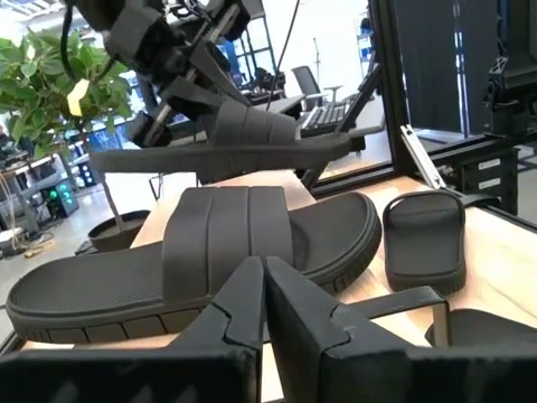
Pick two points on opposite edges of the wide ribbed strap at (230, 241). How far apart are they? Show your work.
Actual span: about 7.2 cm
Endpoints: (162, 246), (291, 238)
Span in the image = sqrt((291 - 162)^2 + (246 - 238)^2) = 129 px
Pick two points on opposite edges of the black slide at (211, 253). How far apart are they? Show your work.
Actual span: about 24.8 cm
Endpoints: (5, 305), (375, 212)
Span in the image = sqrt((375 - 5)^2 + (305 - 212)^2) = 382 px
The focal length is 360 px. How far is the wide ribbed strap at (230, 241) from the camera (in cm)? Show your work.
Depth = focal length * actual span / span in the image = 360 * 7.2 / 129 = 20.1 cm
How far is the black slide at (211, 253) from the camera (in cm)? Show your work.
Depth = focal length * actual span / span in the image = 360 * 24.8 / 382 = 23.4 cm
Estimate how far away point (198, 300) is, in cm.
19.8
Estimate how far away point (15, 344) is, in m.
0.537
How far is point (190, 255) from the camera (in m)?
0.197
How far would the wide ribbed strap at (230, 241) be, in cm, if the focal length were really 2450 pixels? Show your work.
Depth = focal length * actual span / span in the image = 2450 * 7.2 / 129 = 136.7 cm
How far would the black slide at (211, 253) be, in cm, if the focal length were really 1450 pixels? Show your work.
Depth = focal length * actual span / span in the image = 1450 * 24.8 / 382 = 94.1 cm
